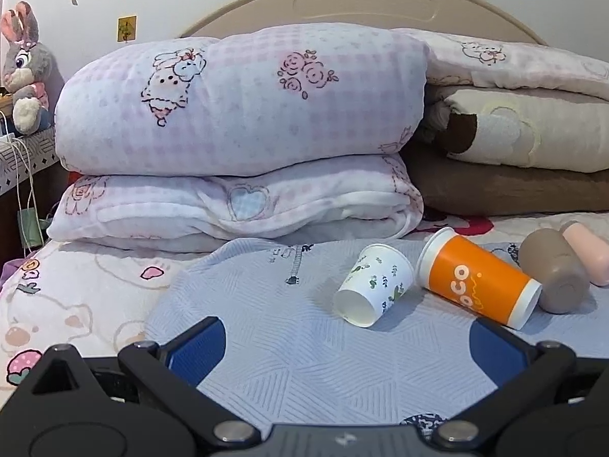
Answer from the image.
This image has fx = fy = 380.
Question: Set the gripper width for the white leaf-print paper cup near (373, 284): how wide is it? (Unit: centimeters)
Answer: 6.0 centimeters.

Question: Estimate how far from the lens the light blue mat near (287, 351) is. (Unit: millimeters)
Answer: 364 millimeters.

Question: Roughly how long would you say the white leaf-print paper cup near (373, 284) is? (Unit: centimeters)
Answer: 10.0 centimeters.

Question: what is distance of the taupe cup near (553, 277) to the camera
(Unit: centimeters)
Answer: 39.0 centimeters.

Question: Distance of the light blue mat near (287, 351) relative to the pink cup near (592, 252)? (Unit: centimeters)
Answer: 42.8 centimeters.

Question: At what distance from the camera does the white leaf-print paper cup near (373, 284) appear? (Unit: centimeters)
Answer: 40.1 centimeters.

